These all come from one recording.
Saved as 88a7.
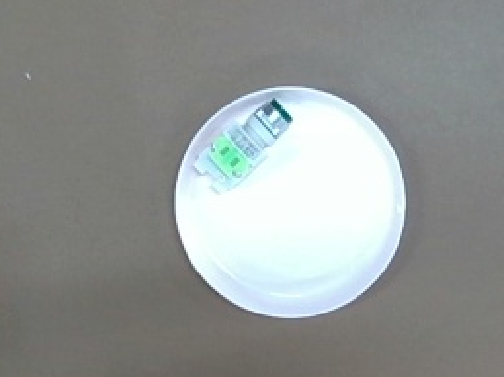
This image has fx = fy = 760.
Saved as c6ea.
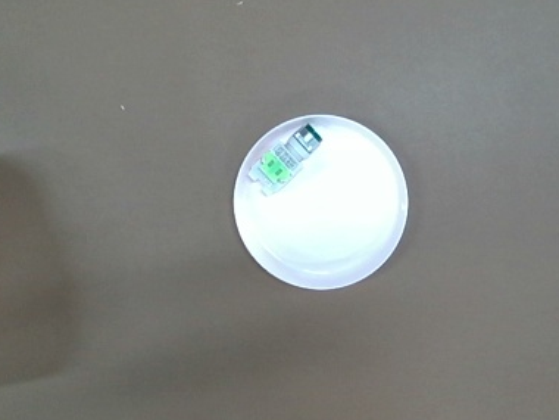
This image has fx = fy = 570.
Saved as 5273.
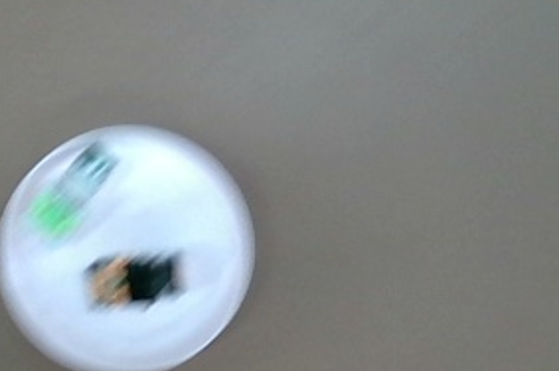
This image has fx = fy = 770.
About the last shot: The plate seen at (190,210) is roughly 0.202 metres across.
